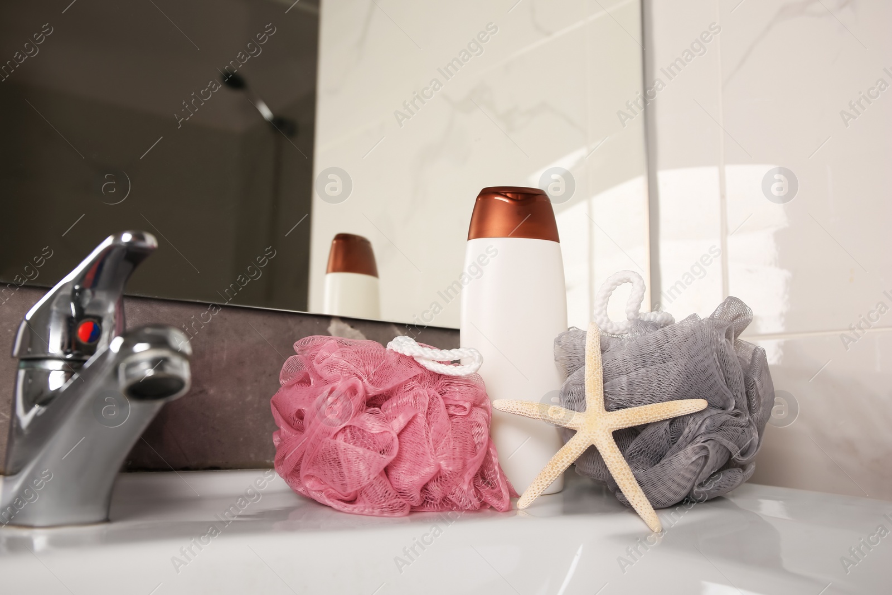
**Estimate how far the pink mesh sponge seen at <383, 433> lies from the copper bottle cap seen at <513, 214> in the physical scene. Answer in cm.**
16.6

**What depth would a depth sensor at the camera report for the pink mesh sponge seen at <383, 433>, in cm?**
38.7

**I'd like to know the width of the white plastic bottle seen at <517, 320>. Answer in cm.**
6.3

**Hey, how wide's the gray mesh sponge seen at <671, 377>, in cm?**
12.5

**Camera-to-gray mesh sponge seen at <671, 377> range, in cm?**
42.2

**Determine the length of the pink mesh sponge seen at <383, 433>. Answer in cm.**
13.8

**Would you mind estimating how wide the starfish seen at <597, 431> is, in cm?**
11.6

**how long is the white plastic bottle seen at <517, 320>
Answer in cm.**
18.8

